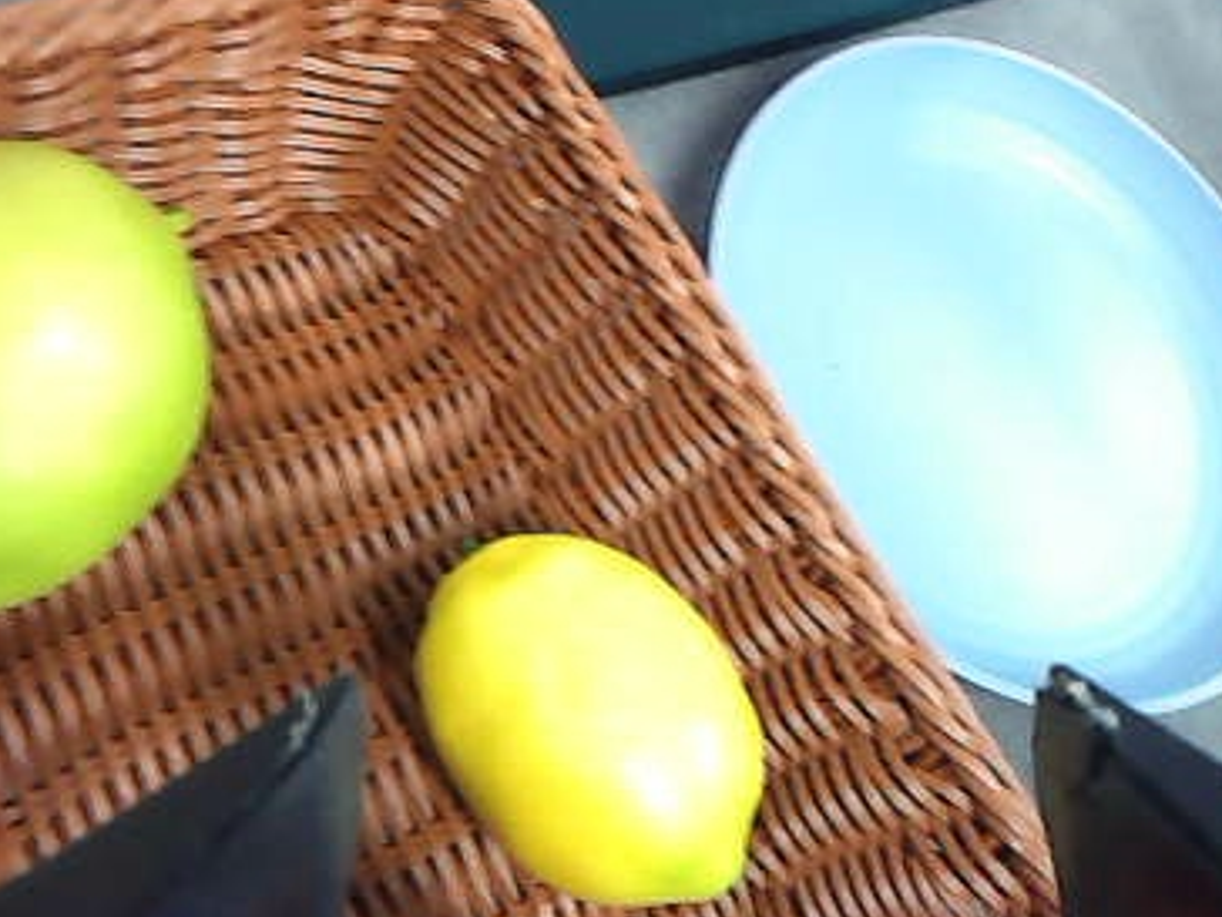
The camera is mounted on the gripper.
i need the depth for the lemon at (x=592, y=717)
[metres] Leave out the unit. 0.273
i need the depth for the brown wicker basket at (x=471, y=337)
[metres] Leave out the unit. 0.353
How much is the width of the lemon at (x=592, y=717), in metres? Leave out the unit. 0.078
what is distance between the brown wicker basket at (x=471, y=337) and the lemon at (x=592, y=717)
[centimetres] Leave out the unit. 11.3
